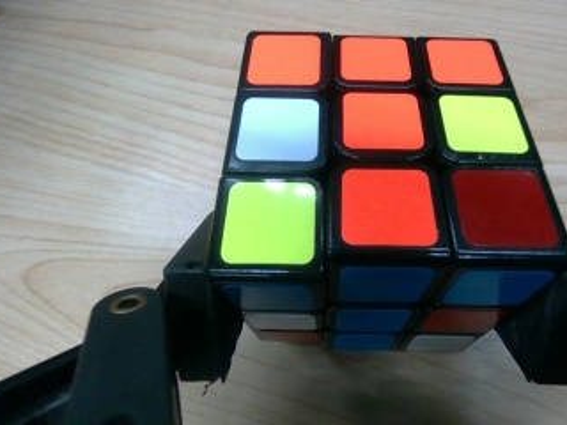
how wide the multicoloured puzzle cube is in millimetres? -> Roughly 53 millimetres.
I'd like the distance from the camera to the multicoloured puzzle cube. [millimetres] -> Roughly 57 millimetres.
